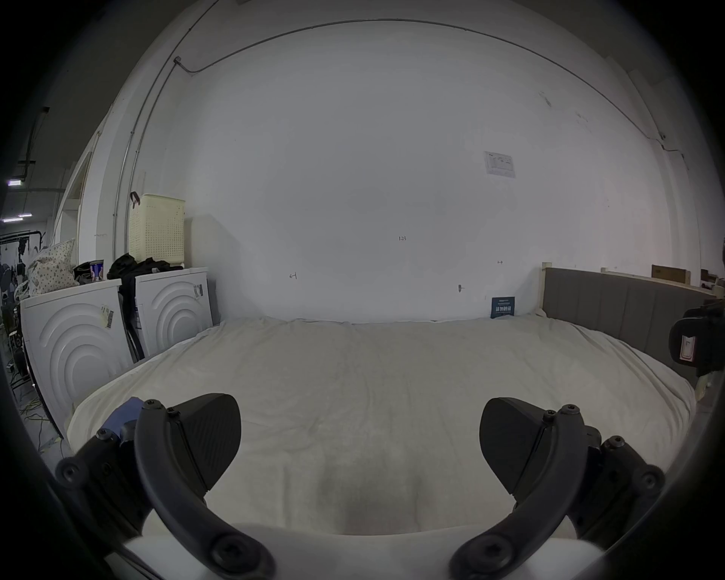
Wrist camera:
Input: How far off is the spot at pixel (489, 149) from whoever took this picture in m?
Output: 1.021 m
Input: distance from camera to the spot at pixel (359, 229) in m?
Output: 1.167 m
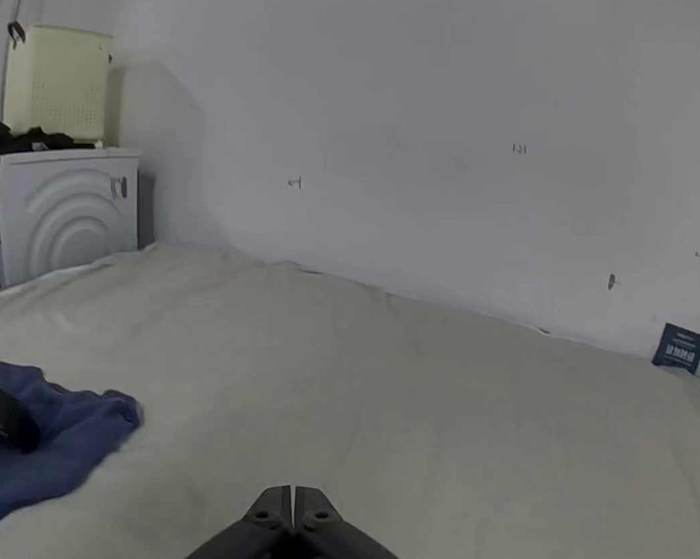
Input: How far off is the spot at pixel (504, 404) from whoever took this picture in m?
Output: 0.549 m
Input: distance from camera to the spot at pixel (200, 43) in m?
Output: 1.170 m
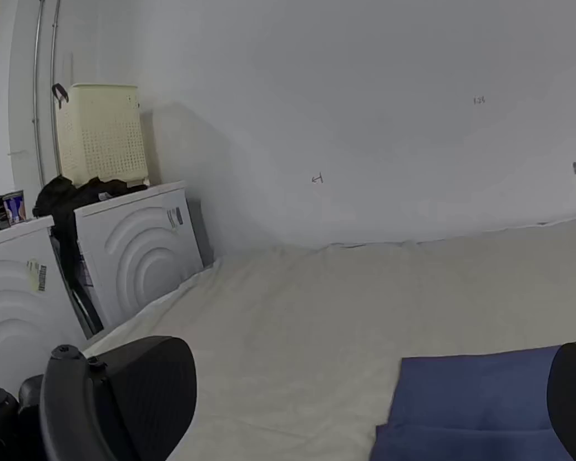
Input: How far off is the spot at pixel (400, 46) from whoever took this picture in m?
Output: 0.923 m
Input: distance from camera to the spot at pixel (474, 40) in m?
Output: 0.800 m
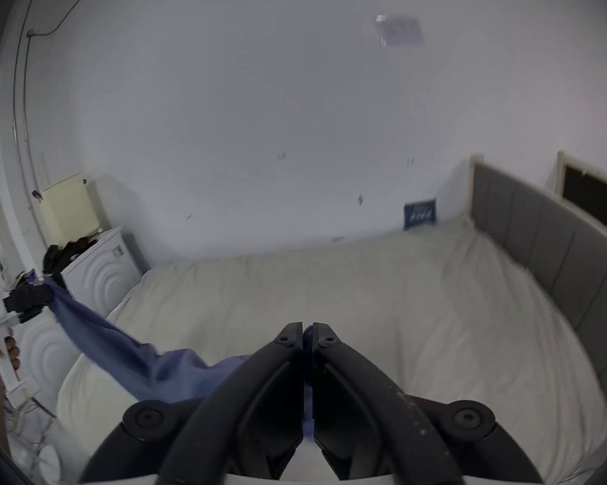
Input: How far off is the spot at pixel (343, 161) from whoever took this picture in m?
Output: 0.997 m
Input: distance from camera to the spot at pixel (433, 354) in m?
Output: 0.479 m
